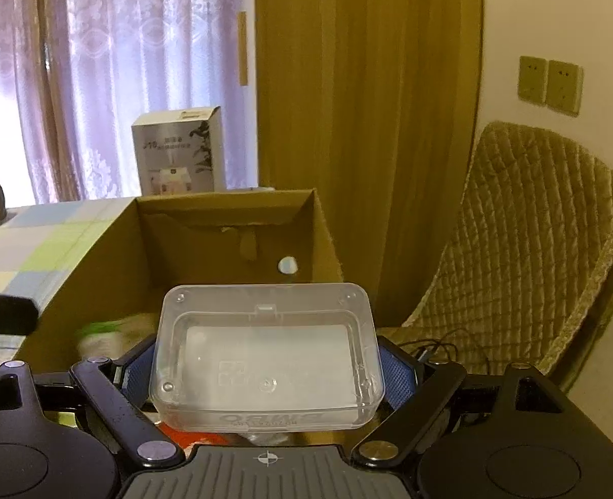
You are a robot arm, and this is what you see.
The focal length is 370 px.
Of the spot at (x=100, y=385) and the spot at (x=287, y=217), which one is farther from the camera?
spot at (x=287, y=217)
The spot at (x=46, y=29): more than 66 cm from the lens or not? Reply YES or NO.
YES
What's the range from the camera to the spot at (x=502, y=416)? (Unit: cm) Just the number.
6.5
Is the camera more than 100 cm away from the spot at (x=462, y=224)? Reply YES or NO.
NO
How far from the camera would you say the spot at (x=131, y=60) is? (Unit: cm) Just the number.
128.5
